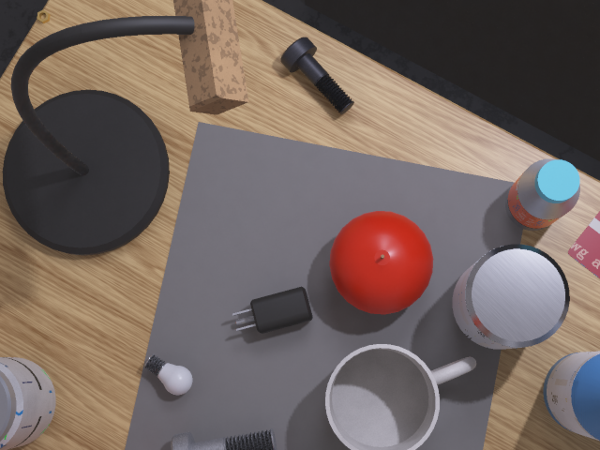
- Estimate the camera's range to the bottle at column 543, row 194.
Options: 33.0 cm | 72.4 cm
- 72.4 cm
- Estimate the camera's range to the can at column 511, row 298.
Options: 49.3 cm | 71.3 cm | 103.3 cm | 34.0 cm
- 71.3 cm
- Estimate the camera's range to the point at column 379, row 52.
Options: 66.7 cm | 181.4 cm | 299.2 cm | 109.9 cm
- 181.4 cm
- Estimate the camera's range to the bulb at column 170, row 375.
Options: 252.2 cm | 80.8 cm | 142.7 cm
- 80.8 cm
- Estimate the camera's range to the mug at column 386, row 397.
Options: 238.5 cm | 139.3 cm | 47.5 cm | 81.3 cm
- 81.3 cm
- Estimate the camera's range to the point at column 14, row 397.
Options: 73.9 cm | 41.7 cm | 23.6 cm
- 73.9 cm
